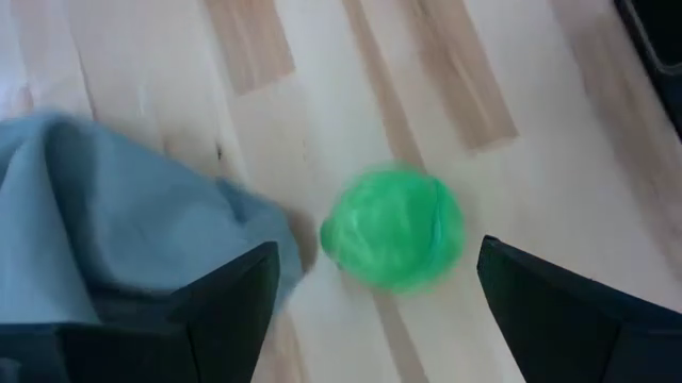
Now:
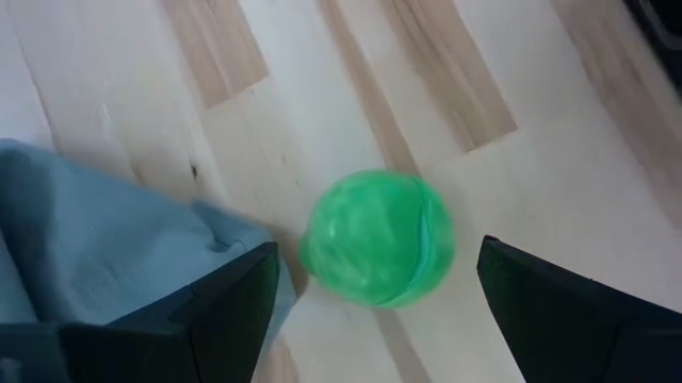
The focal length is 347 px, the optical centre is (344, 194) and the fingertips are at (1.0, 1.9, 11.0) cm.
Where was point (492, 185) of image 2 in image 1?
[491, 184]
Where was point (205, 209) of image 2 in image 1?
[227, 188]
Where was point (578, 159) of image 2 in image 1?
[572, 167]
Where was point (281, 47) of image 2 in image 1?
[308, 45]
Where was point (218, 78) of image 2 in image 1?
[248, 69]
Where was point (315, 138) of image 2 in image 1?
[333, 130]
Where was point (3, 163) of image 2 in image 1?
[57, 130]
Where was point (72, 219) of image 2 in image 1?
[111, 185]
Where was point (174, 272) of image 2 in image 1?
[196, 240]
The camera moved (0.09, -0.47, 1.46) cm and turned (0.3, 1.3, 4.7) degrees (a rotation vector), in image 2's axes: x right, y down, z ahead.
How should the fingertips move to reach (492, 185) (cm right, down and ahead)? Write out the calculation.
Same point in image 1: (491, 184)
Lens distortion: small, but the parallax is too slight for a reliable depth
Depth by eye: about 14.1 cm
Right of the camera = (x - centre x) * depth / focal length = (492 - 344) * 14.1 / 347 = 6.0 cm
Down from the camera = (y - centre y) * depth / focal length = (185 - 194) * 14.1 / 347 = -0.4 cm
From the fingertips = (right, down, depth) - fingertips = (6.0, -0.4, 14.1) - (1.0, 1.9, 11.0) = (5.0, -2.3, 3.1) cm
Would the fingertips close on that exact spot? no
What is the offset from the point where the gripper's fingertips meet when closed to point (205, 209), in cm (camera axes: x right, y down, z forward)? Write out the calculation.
Same point in image 1: (227, 188)
Lens distortion: small, but the parallax is too slight for a reliable depth
Depth by eye: about 16.5 cm
Right of the camera = (x - centre x) * depth / focal length = (205 - 344) * 16.5 / 347 = -6.6 cm
Down from the camera = (y - centre y) * depth / focal length = (209 - 194) * 16.5 / 347 = 0.7 cm
From the fingertips = (right, down, depth) - fingertips = (-6.6, 0.7, 16.5) - (1.0, 1.9, 11.0) = (-7.6, -1.2, 5.5) cm
Would the fingertips close on that exact spot? no
